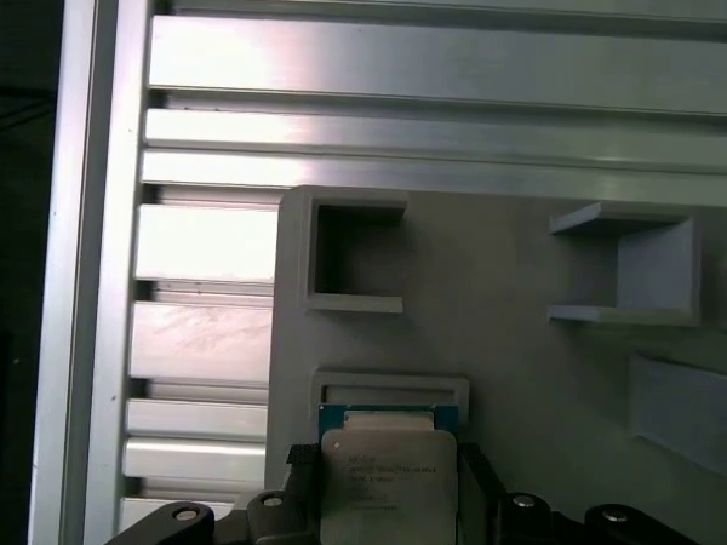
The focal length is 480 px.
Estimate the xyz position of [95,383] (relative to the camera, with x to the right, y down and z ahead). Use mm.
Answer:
(-109, 45, 193)

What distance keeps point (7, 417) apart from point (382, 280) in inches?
46.62

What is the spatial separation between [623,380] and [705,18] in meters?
0.156

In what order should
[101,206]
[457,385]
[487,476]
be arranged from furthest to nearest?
[101,206] > [457,385] > [487,476]

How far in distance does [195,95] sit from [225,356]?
0.110 metres

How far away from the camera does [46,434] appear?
192 mm

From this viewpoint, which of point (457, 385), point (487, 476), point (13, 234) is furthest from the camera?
point (13, 234)

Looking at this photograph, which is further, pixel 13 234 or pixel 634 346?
pixel 13 234

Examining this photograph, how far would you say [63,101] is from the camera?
0.197m

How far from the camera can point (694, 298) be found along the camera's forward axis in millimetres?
150

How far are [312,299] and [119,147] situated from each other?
116 mm

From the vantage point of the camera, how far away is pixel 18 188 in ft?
3.455

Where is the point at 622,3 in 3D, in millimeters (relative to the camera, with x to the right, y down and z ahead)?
(109, -114, 202)

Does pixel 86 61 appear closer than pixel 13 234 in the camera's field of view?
Yes

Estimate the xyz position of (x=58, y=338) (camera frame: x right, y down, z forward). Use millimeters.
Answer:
(-125, 27, 194)

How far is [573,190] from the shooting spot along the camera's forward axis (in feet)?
0.652

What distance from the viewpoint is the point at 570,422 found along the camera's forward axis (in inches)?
7.38

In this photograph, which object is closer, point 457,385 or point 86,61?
point 457,385

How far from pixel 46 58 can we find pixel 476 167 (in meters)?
1.234

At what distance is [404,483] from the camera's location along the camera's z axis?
0.478ft

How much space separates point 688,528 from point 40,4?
4.670 feet

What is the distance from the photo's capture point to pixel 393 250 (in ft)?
0.623

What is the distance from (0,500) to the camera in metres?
1.017
